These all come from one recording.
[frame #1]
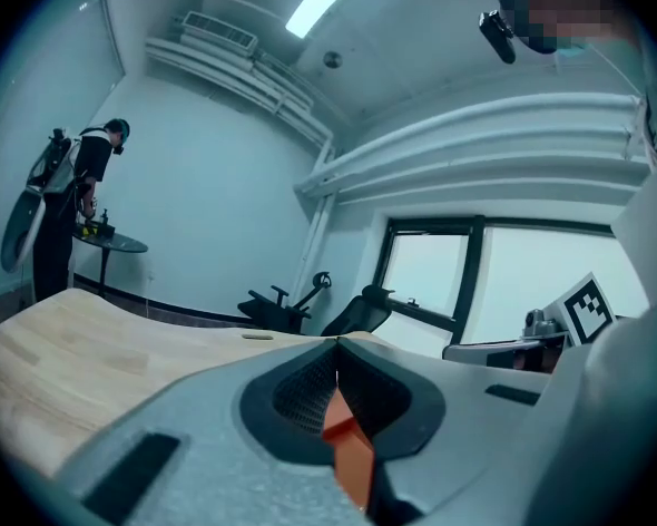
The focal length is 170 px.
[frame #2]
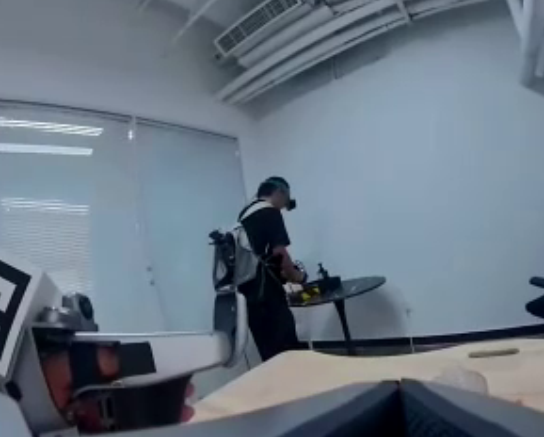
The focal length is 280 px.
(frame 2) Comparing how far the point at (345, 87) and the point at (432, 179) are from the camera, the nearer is the point at (432, 179).
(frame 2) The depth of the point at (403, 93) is 207 centimeters.
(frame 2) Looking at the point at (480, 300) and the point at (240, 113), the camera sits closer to the point at (480, 300).
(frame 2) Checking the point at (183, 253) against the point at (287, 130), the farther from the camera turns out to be the point at (287, 130).
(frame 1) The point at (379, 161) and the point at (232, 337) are 155 centimeters apart.
